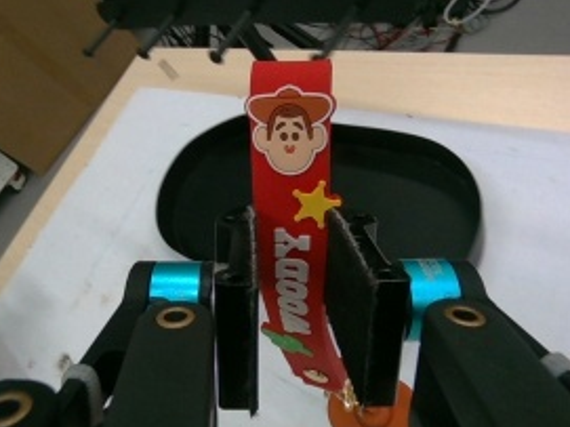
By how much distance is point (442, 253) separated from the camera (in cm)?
33.1

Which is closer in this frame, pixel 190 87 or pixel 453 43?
pixel 190 87

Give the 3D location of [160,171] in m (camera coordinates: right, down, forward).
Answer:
(-0.142, -0.048, 0.513)

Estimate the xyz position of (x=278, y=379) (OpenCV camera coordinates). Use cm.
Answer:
(-0.5, 12.3, 33.4)

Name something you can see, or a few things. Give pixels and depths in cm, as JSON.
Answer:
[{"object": "peg rail", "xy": [240, 11], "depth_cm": 26.0}]

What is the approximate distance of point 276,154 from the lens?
3.72 inches

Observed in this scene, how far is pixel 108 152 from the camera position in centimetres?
58.0

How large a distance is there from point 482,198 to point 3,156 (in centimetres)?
208.1

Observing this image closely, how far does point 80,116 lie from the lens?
1914 millimetres

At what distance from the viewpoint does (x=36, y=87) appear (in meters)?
1.732

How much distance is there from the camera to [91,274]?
0.480 metres

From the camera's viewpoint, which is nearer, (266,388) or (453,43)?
(266,388)

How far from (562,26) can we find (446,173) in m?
1.042

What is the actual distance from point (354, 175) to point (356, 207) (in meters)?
0.031

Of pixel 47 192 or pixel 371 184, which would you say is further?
pixel 47 192

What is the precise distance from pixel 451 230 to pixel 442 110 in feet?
0.431

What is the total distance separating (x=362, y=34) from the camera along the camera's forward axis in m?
1.432

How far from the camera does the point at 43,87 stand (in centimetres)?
175.1
